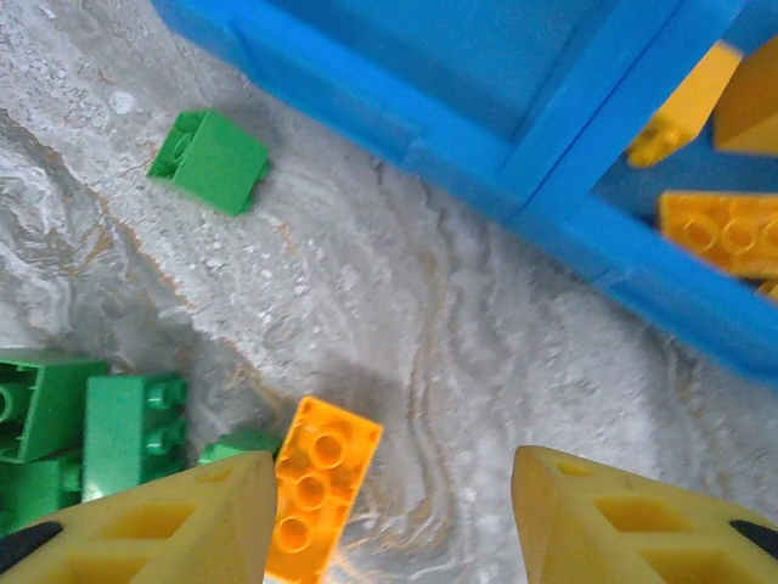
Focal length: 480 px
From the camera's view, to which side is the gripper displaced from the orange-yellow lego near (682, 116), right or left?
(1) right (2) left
2
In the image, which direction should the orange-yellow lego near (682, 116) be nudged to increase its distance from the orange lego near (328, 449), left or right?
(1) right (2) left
1
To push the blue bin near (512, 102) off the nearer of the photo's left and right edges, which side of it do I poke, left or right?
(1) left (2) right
1
